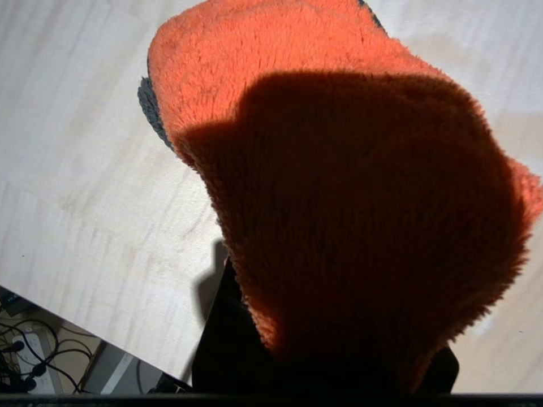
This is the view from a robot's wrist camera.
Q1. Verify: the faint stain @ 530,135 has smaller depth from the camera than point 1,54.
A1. yep

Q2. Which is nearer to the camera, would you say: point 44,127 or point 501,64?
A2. point 501,64

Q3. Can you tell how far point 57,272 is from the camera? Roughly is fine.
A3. about 10 inches

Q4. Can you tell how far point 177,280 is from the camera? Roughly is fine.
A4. about 10 inches

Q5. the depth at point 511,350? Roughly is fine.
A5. about 9 inches

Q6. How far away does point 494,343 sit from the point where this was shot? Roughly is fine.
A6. about 9 inches

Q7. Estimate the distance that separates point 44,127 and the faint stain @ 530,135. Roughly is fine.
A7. about 12 inches

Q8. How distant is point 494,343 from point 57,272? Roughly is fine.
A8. about 11 inches

